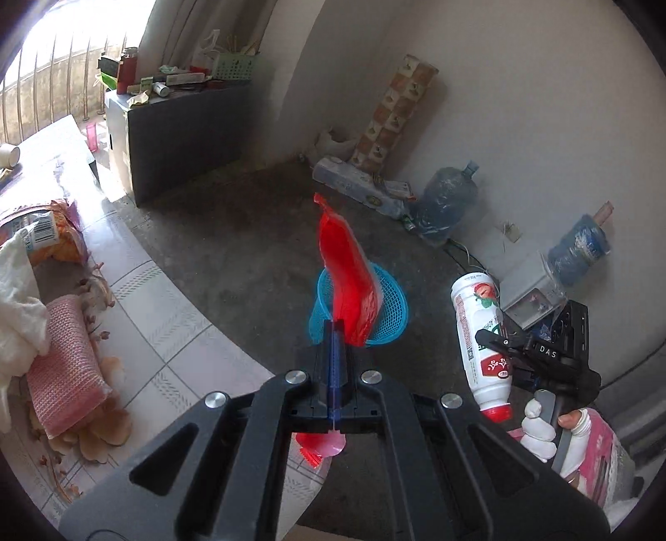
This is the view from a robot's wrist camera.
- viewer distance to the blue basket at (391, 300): 71cm
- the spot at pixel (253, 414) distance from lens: 6cm
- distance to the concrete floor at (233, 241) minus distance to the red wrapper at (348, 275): 72cm
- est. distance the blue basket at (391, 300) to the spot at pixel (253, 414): 68cm
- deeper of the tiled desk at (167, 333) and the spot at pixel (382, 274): The spot at pixel (382, 274)
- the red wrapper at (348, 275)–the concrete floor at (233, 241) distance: 81cm
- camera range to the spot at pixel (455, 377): 83cm
